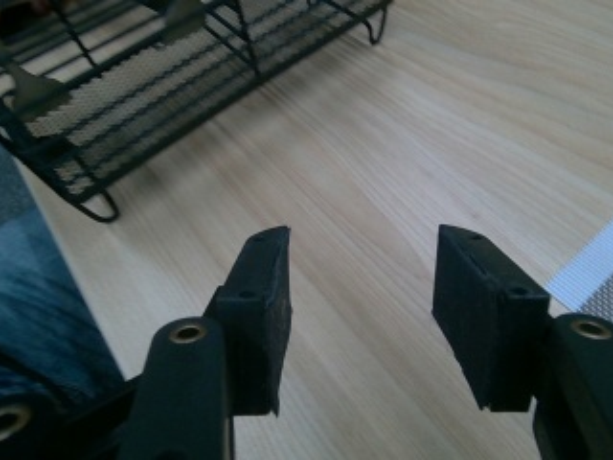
Operator: Which is nearer in depth, the spot at (89, 248) or the spot at (92, 420)?
Robot: The spot at (92, 420)
Operator: How do the spot at (454, 94) and the spot at (255, 48) compare, which is closer to the camera?
Robot: The spot at (454, 94)
Operator: Would you say the spot at (460, 434) sits under 0.058 metres away from the camera? Return a boolean.
Robot: False
Operator: The spot at (322, 135) is how far from the camera?
Robot: Around 0.222 metres
Operator: Determine whether the spot at (159, 244) is positioned at a distance of less than 0.092 metres from the camera. Return a boolean.
Robot: False
